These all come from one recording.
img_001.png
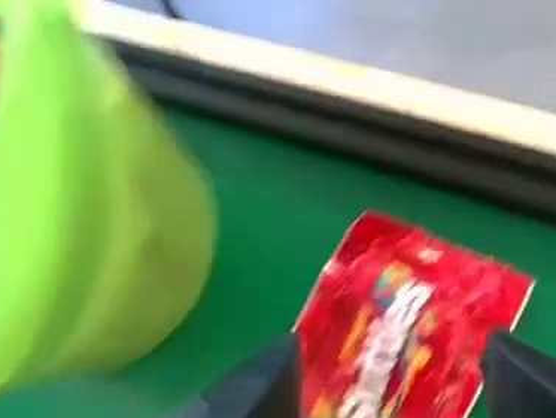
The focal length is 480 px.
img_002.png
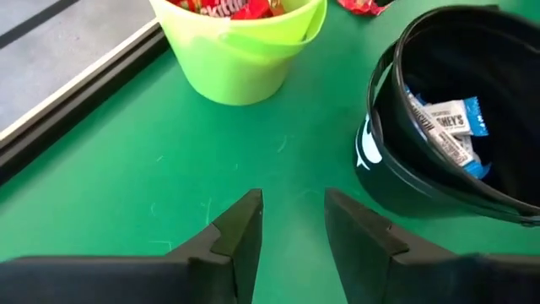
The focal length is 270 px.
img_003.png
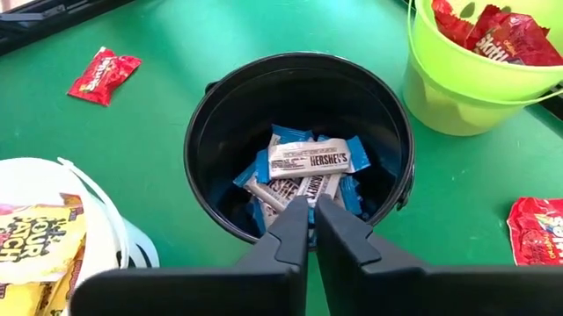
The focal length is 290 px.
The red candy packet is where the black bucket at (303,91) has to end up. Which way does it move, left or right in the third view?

right

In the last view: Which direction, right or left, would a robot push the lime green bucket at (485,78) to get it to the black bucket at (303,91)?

left

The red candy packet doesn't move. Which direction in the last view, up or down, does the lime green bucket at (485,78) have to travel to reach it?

down

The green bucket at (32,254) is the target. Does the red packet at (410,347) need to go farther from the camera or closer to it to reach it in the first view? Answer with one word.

closer

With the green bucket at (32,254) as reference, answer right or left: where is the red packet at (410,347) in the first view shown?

right

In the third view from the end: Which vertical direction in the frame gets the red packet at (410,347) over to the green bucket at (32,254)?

up

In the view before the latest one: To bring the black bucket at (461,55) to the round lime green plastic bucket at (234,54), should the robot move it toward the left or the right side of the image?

left

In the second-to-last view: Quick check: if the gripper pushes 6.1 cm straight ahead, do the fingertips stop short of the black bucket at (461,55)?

yes

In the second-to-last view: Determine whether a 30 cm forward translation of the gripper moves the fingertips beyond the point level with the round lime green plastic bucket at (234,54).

yes

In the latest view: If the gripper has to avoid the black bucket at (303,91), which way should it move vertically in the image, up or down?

down

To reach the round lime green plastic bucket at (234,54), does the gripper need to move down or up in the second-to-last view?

up

